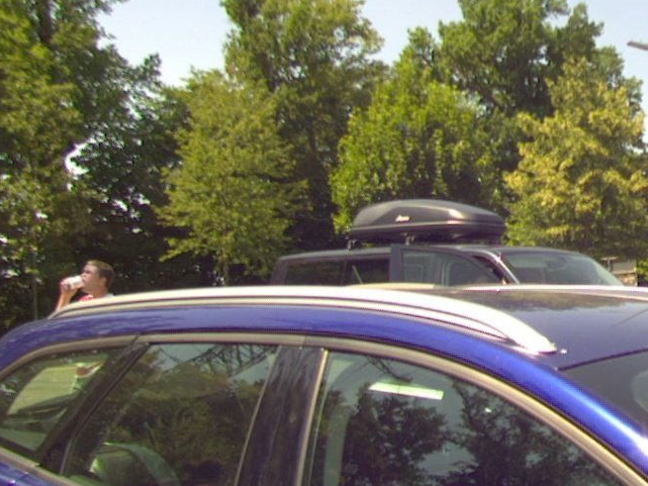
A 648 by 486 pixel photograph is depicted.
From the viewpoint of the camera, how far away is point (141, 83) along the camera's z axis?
45.6 m

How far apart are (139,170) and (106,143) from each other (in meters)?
2.75

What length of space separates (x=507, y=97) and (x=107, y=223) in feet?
121

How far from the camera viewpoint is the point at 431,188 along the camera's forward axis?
3492 cm

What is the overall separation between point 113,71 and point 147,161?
291 inches

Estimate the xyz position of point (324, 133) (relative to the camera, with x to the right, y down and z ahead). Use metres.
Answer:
(0.29, -5.22, 49.82)

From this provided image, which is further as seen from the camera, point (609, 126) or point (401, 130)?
point (401, 130)

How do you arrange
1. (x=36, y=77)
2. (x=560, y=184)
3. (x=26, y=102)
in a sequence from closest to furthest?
(x=560, y=184) → (x=26, y=102) → (x=36, y=77)

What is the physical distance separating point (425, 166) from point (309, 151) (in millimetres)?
21948

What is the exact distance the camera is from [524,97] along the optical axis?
7033 cm

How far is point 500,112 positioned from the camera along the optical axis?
238ft

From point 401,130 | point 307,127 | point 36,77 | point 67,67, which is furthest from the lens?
point 307,127

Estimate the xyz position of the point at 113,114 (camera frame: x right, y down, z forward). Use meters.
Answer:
(-8.28, -5.11, 43.49)

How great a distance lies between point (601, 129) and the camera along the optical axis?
23.5 meters

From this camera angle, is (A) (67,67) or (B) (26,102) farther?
(A) (67,67)

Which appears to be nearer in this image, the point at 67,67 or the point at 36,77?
the point at 36,77

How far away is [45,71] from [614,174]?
65.4 feet

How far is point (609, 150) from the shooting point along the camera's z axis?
77.5ft

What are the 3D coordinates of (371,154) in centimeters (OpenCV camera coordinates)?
(181, -306, 3570)

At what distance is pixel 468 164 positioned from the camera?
1442 inches

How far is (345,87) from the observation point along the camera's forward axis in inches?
2185

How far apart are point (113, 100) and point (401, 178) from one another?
14.3 m

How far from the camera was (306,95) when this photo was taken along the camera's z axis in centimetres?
4906
